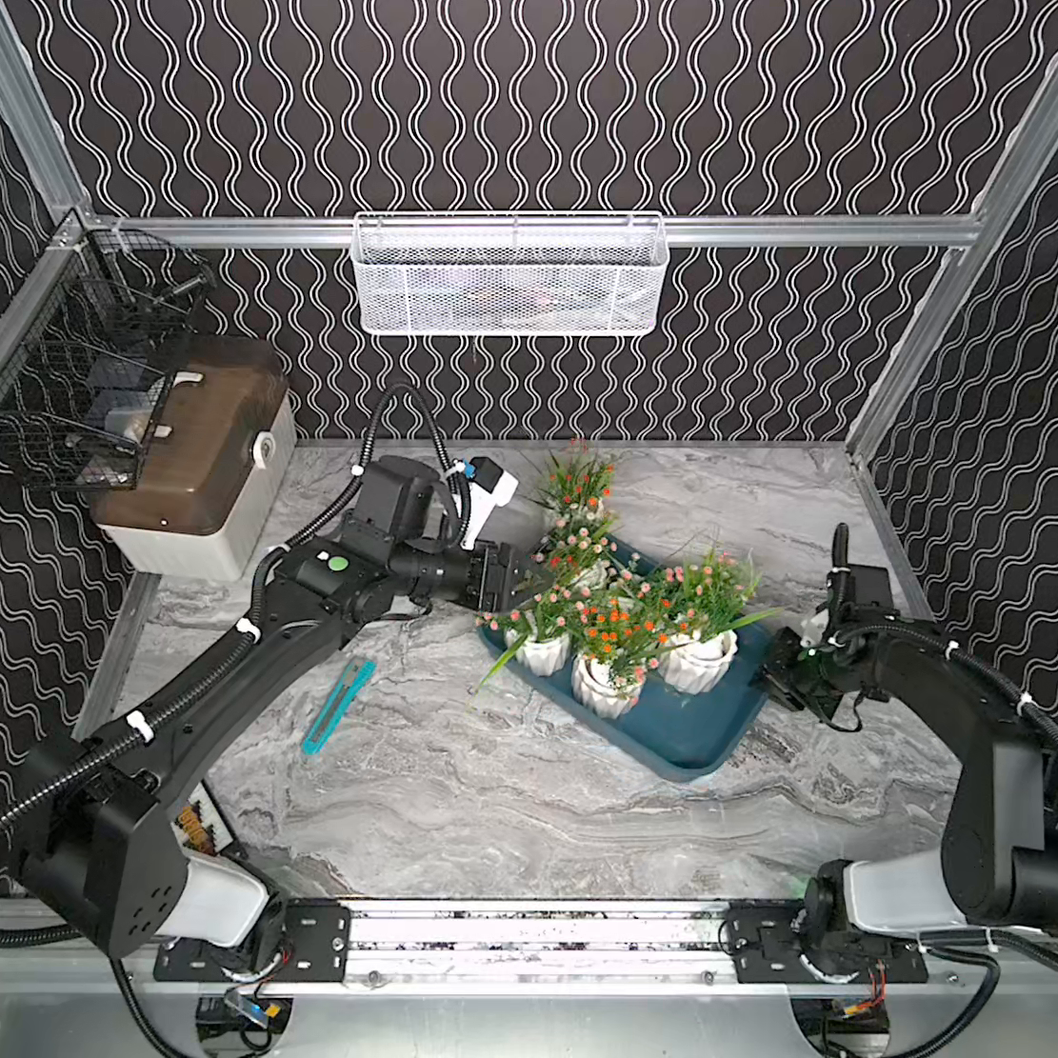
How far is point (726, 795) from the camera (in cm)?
86.3
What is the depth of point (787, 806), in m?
0.855
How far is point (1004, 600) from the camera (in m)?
0.914
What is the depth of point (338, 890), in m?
0.796
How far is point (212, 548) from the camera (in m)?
0.963
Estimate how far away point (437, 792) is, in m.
0.863
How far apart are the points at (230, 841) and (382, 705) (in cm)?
23.3
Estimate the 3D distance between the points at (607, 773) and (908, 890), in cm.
36.1
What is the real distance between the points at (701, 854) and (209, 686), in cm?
62.0
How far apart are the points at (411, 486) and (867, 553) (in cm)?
81.4
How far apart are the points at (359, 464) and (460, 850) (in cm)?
49.0
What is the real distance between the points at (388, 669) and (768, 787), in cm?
50.2
